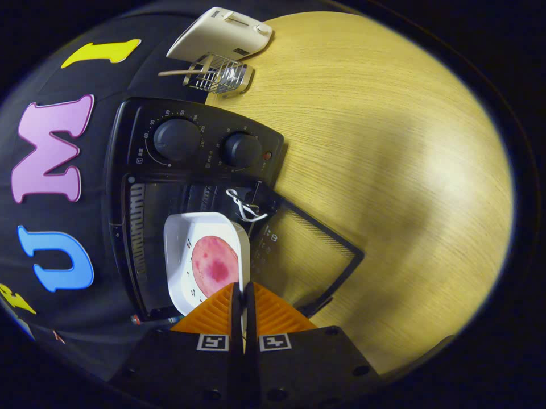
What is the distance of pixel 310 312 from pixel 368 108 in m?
0.287

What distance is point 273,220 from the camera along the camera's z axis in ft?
0.739

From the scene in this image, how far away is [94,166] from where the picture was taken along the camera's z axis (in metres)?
0.326

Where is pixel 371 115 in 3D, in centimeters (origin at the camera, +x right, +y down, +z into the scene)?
(12.3, -12.0, 16.7)

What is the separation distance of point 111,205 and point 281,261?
197 mm

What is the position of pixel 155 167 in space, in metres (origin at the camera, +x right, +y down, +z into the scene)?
(-0.090, -0.034, 0.118)

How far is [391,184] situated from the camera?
6.41 inches

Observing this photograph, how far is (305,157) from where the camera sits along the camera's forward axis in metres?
0.210

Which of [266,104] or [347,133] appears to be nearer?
[347,133]

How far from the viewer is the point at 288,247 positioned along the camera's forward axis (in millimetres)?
214

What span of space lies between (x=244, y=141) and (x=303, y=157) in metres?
0.084

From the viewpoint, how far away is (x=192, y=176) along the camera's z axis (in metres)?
0.144

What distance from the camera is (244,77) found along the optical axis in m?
0.245

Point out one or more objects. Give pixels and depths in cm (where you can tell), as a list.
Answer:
- food (215, 266)
- door (309, 255): 20.1 cm
- white dish (186, 250)
- white toaster (218, 37)
- toaster oven (195, 154)

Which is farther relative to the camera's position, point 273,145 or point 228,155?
point 273,145

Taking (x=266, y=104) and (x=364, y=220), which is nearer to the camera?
(x=364, y=220)

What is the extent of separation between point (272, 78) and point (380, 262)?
1.114ft

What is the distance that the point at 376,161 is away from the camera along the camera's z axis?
170mm
